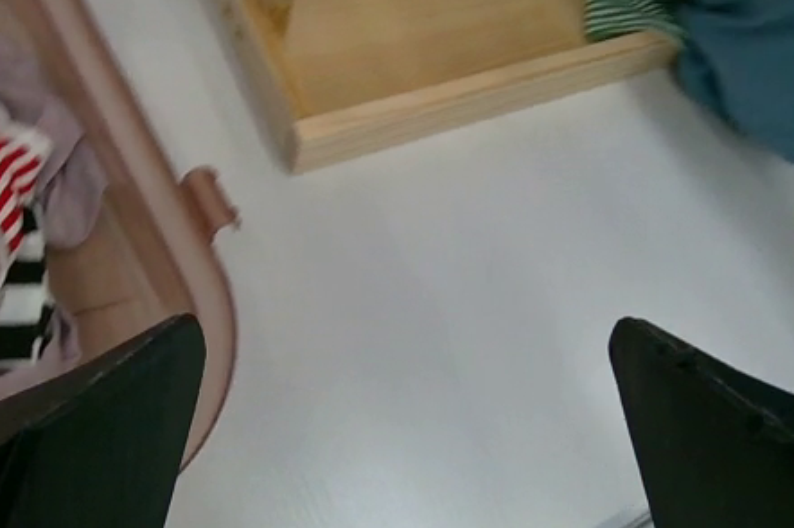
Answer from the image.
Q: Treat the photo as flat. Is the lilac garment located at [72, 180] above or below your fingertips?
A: above
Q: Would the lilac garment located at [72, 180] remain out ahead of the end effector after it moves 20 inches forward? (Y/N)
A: N
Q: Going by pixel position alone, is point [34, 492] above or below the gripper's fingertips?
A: below
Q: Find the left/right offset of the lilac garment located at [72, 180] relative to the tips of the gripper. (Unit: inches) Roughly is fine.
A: left by 8 inches
